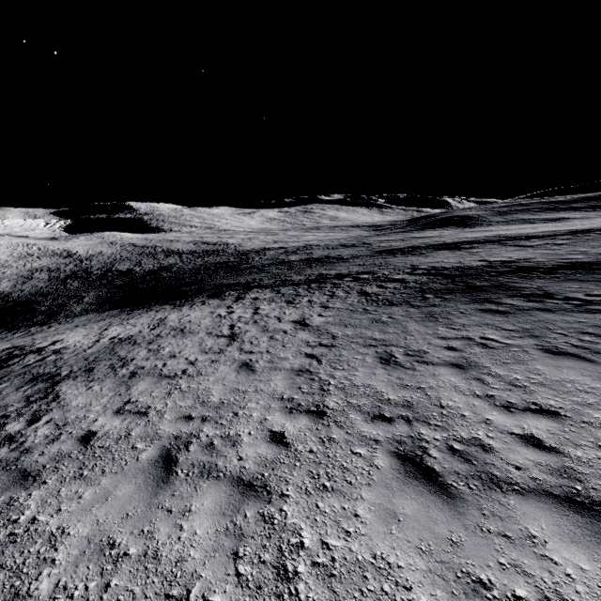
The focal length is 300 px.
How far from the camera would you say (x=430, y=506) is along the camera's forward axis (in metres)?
3.77

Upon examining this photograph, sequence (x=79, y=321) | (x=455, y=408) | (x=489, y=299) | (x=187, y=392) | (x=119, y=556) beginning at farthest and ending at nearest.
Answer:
(x=79, y=321) > (x=489, y=299) > (x=187, y=392) > (x=455, y=408) > (x=119, y=556)

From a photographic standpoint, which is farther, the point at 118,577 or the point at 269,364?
the point at 269,364

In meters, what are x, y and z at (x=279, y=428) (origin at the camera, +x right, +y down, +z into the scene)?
(-0.41, 2.47, 5.79)

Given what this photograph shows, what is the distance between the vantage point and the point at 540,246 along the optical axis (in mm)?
22500

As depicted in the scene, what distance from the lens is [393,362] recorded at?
8.27m

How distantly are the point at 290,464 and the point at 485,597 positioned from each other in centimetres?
275

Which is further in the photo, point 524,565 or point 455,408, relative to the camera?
point 455,408

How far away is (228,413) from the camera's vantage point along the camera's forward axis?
655cm

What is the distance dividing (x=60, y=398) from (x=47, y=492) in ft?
15.7

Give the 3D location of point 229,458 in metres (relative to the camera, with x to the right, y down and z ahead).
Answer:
(-1.20, 2.67, 5.07)

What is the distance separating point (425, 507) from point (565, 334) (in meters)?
7.82

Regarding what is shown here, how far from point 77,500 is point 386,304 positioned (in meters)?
13.1

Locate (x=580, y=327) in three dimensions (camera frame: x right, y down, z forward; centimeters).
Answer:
(826, 79, 886)

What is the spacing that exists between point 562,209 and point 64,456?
333ft

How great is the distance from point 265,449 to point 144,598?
2414mm

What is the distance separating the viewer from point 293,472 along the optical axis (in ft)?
15.1

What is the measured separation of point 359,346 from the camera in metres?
9.77

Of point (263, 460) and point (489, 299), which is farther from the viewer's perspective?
point (489, 299)

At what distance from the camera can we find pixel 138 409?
7258 millimetres

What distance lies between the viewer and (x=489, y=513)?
3.60 metres

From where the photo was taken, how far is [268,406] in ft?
22.0

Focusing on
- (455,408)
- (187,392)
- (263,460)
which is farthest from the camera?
(187,392)
